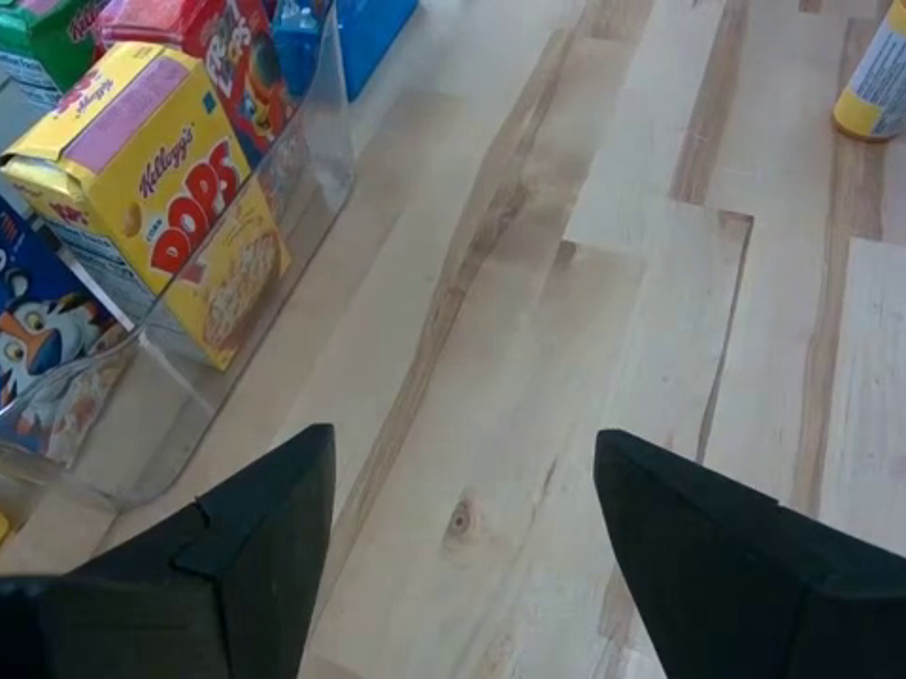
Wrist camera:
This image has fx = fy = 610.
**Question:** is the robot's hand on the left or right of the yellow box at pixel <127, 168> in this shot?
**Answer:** right

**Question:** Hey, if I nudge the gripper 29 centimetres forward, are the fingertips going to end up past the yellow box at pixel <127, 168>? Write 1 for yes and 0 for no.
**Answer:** 1

